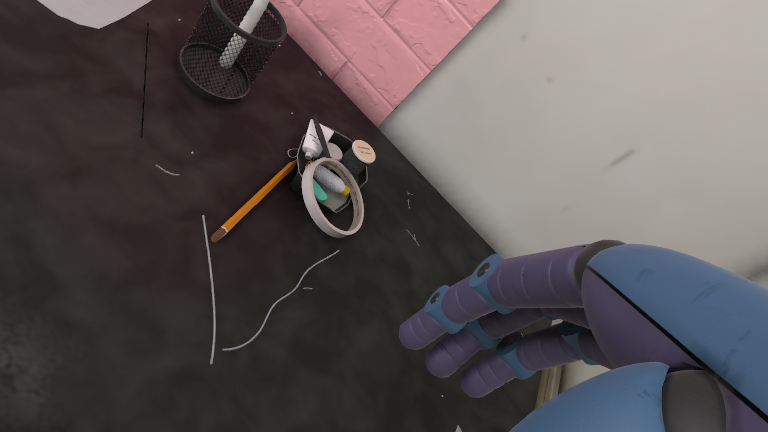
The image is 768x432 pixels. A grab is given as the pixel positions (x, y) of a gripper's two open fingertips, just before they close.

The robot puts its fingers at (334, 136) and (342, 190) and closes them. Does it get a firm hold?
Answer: Yes

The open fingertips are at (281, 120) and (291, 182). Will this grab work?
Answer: No

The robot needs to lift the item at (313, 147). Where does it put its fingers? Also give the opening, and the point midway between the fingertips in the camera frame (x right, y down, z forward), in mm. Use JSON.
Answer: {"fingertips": [[304, 127], [317, 187]], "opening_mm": 89, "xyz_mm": [-86, -70, 596]}

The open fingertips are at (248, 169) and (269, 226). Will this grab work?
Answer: Yes

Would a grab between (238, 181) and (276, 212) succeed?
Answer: Yes

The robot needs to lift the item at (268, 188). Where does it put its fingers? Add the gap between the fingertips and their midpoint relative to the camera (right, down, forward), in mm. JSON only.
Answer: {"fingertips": [[246, 187], [268, 207]], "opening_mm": 30, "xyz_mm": [-130, -19, 522]}

